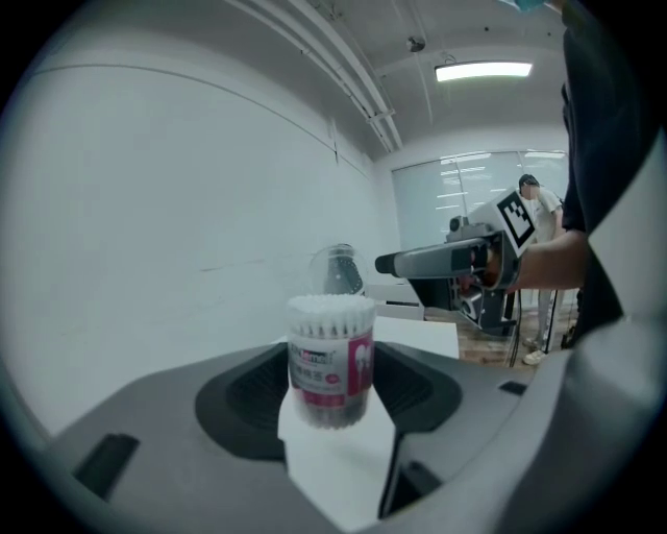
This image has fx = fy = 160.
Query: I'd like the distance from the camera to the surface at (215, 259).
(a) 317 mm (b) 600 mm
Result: b
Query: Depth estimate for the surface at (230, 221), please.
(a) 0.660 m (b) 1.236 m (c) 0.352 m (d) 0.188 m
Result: a
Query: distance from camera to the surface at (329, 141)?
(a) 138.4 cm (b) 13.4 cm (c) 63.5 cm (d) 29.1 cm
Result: a
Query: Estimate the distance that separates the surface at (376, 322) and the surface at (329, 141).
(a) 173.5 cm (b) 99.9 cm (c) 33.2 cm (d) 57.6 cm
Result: a
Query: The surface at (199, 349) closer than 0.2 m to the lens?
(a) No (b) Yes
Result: a
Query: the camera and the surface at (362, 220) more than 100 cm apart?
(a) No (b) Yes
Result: b
